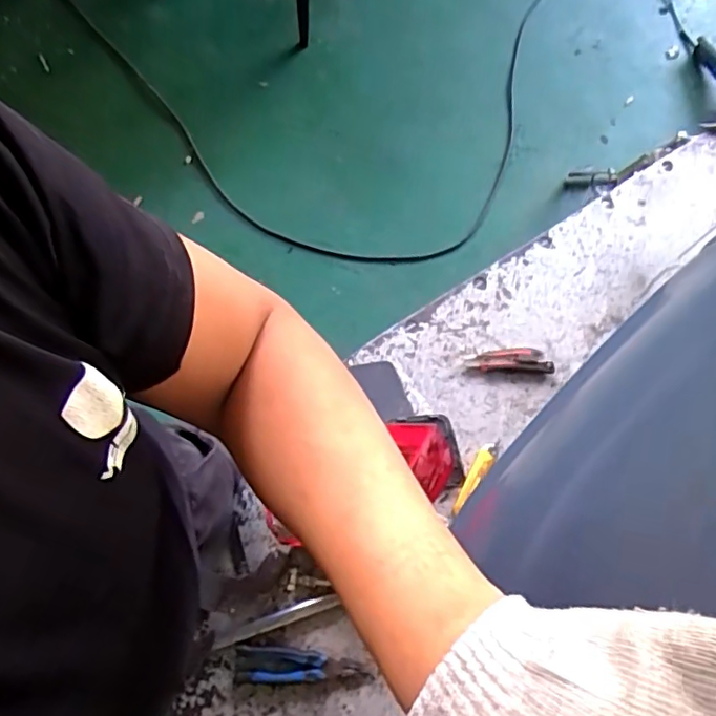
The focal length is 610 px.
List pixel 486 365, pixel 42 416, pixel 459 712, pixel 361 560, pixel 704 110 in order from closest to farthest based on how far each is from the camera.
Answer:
1. pixel 459 712
2. pixel 42 416
3. pixel 361 560
4. pixel 486 365
5. pixel 704 110

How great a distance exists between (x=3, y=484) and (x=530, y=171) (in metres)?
1.73

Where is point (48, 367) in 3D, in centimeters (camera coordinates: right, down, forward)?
(-12.9, 0.4, 25.4)

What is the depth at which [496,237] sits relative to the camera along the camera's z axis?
1679 mm

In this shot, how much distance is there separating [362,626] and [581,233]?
1.01 meters

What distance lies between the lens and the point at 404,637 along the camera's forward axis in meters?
0.26

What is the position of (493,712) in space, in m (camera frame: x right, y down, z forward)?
(0.050, 0.131, 0.225)

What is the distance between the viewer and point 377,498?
30.8cm

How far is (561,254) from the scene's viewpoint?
111.6 centimetres

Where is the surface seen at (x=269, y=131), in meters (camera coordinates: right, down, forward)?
(-0.244, -0.622, 1.677)

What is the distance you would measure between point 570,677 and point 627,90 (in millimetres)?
2010

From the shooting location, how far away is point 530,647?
0.784 ft

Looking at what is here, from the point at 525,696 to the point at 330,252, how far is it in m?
1.48

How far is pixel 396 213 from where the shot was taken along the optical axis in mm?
1690

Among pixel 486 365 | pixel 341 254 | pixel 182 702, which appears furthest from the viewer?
pixel 341 254

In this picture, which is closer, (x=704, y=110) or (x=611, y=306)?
(x=611, y=306)

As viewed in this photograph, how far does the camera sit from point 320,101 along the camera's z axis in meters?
1.71

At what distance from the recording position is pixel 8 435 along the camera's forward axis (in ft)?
0.79

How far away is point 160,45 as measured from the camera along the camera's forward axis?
5.583 feet

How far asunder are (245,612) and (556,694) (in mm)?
799

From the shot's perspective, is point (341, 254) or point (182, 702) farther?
point (341, 254)

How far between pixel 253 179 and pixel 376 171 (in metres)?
0.34

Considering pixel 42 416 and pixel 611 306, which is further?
pixel 611 306
